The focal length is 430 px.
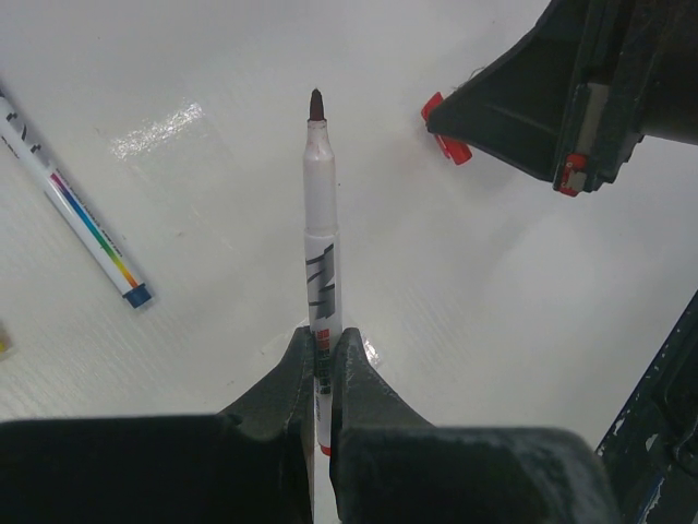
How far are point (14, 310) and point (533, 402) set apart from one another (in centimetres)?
29.4

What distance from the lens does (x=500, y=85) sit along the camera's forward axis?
0.640 ft

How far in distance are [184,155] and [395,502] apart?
0.20 metres

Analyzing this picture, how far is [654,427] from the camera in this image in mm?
336

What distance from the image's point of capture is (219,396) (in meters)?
0.20

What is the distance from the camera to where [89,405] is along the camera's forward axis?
0.18 m

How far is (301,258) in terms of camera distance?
0.737 feet

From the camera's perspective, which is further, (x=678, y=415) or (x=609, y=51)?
(x=678, y=415)

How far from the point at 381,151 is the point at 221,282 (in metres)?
0.12

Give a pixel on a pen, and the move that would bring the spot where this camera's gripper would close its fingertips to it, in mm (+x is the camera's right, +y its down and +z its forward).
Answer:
[320, 207], offset (-1, -40, -37)

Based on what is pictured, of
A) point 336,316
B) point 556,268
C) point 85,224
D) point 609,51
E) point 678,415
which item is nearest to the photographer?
point 336,316

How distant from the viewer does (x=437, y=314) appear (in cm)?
25.9

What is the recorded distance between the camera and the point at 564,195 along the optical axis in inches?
12.66

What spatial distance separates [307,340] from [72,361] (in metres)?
0.12

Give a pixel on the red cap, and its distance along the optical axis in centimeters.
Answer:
(459, 152), 26.4 centimeters

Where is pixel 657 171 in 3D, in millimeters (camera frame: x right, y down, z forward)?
(275, -85, 381)

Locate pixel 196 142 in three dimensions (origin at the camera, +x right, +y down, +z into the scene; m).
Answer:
(-0.077, -0.060, 0.207)

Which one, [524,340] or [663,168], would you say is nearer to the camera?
[524,340]

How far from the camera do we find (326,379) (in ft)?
0.38
